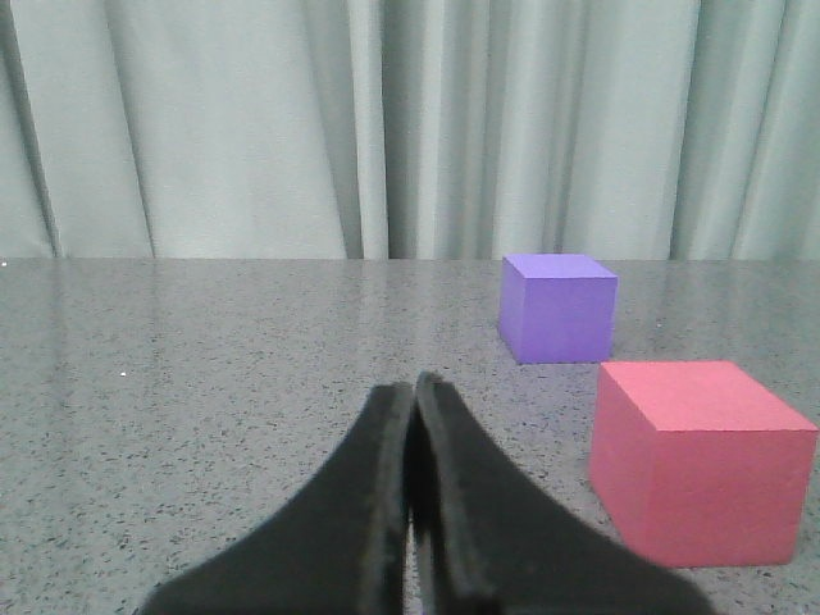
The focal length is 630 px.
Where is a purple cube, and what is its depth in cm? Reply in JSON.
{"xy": [556, 319], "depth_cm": 41.0}
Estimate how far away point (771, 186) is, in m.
0.680
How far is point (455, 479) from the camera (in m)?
0.081
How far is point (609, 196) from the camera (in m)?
0.679
